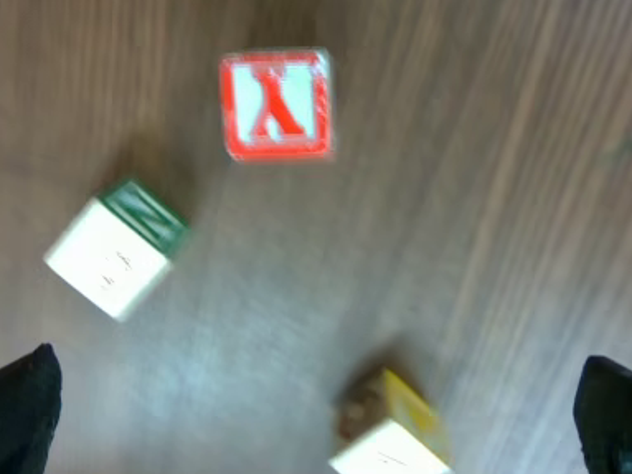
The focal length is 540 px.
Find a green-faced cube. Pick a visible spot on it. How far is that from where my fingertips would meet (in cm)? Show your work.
Where the fingertips would meet: pixel (317, 380), depth ≈ 9.5 cm
Green-faced cube: pixel (109, 256), depth ≈ 17.1 cm
Ahead = object depth - fingertip depth = 17.1 - 9.5 = 7.6 cm
Right of the fingertips ≈ -6.7 cm
Down from the fingertips ≈ -1.1 cm
Distance = √(ahead² + right² + down²) = √(7.6² + (-6.7)² + (-1.1)²) = 10.2 cm
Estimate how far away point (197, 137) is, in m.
0.189
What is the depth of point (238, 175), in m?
0.192
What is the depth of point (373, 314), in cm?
20.5
